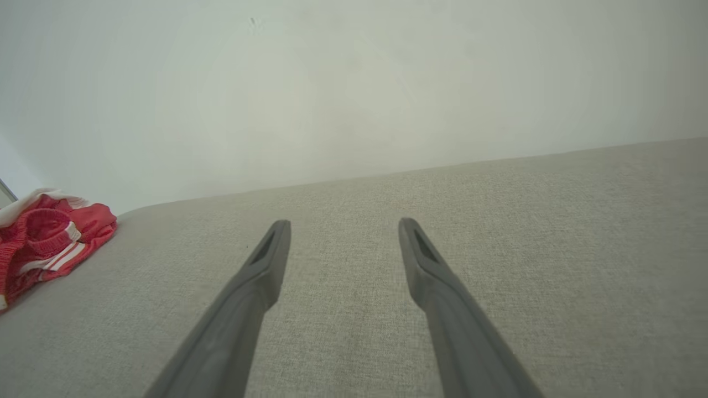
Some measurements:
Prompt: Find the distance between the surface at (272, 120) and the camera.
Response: 54.2 centimeters

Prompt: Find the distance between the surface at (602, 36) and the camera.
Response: 35.8 centimeters

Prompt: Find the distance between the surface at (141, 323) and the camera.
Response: 22.3 centimeters

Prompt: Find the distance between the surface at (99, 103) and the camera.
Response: 61.4 centimeters

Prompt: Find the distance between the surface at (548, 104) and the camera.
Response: 42.0 centimeters

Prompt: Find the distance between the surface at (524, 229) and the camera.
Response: 20.8 centimeters

